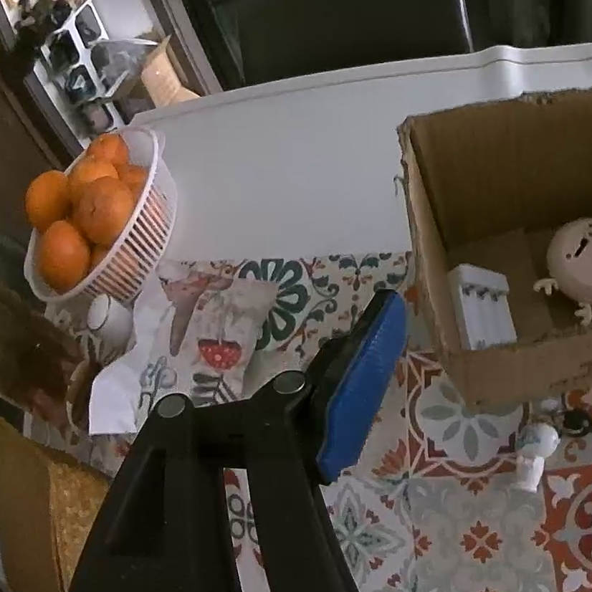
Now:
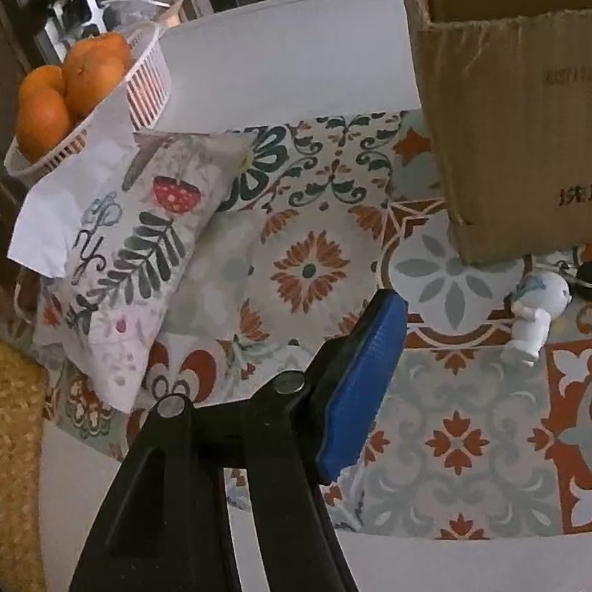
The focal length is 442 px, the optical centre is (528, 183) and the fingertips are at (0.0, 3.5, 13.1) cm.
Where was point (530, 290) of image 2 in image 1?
[529, 443]
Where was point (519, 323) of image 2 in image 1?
[522, 467]
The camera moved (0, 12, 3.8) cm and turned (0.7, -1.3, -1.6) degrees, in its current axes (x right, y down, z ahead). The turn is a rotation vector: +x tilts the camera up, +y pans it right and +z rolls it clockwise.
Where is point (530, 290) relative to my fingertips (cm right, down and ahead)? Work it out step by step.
In image 1: (529, 443)
Lens distortion: too large to triangulate
Depth by eye: about 20.9 cm
Right of the camera = (x - centre x) * depth / focal length = (530 - 528) * 20.9 / 442 = 0.1 cm
Down from the camera = (y - centre y) * depth / focal length = (290 - 183) * 20.9 / 442 = 5.1 cm
From the fingertips = (right, down, depth) - fingertips = (0.1, 5.1, 20.9) - (0.0, 3.5, 13.1) = (0.1, 1.6, 7.8) cm
Between the fingers? no
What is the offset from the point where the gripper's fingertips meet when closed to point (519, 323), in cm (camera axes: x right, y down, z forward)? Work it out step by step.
In image 1: (522, 467)
Lens distortion: too large to triangulate
Depth by eye: about 19.8 cm
Right of the camera: about -0.4 cm
Down from the camera: about 6.5 cm
From the fingertips = (right, down, depth) - fingertips = (-0.4, 6.5, 19.8) - (0.0, 3.5, 13.1) = (-0.4, 3.0, 6.7) cm
Between the fingers? no
